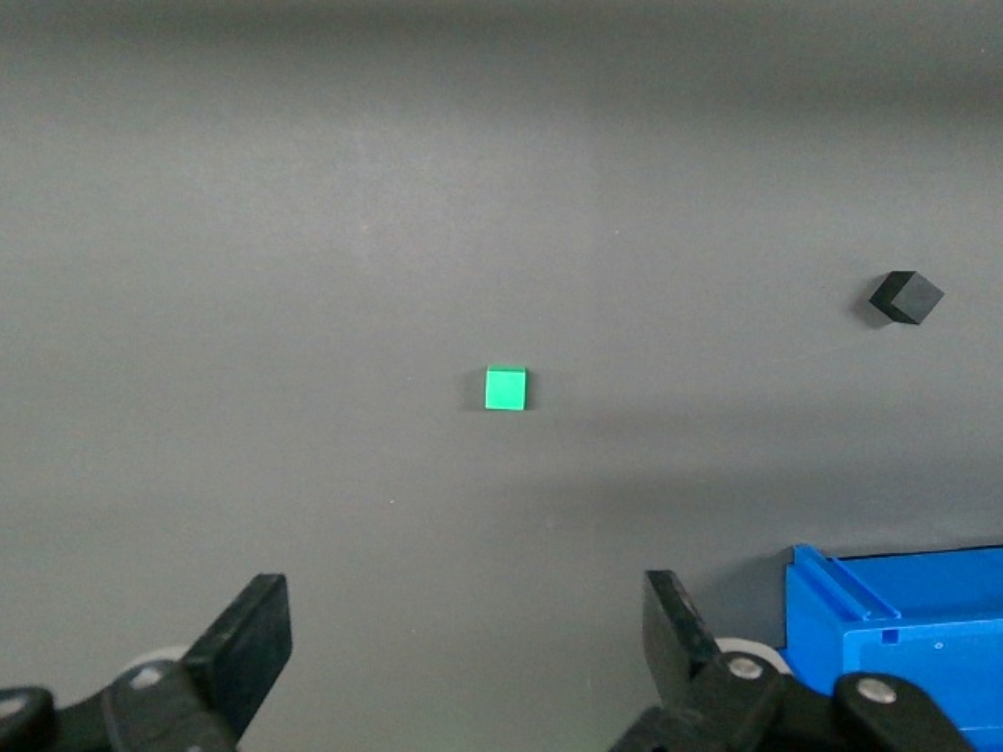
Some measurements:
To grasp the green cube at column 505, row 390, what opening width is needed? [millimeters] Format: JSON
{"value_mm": 39}
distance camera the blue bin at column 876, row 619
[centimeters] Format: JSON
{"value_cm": 46.0}
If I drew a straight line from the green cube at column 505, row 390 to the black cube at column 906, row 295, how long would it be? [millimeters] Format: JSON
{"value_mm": 376}
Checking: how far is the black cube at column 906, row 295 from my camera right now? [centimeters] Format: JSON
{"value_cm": 54.8}
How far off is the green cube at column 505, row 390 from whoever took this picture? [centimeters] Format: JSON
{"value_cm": 56.0}
